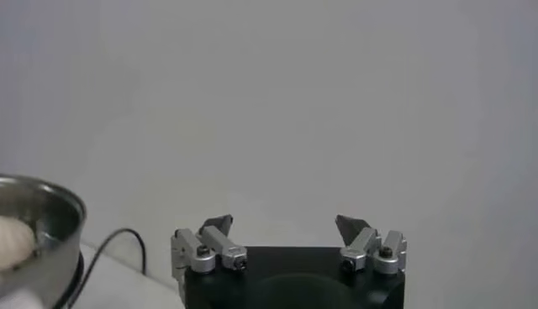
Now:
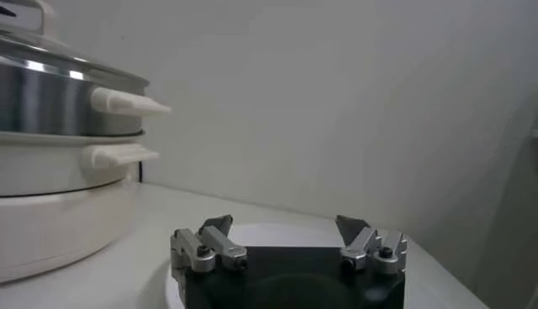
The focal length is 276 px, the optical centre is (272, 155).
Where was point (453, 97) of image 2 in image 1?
out of view
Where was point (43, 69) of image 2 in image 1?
out of view
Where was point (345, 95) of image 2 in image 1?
[413, 217]
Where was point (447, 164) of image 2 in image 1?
out of view
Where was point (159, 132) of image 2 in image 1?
[162, 222]
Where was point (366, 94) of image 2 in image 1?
[451, 221]
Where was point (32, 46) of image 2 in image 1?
out of view
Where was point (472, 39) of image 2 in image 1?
out of view
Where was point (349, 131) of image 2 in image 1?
[415, 273]
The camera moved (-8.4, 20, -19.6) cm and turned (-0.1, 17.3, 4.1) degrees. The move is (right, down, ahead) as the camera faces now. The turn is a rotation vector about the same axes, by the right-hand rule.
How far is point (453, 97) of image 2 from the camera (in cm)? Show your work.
Same point in image 1: out of view, so can't triangulate
Depth ≈ 57.8 cm
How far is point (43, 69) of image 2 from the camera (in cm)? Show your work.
Same point in image 1: out of view, so can't triangulate
Depth ≈ 24.1 cm
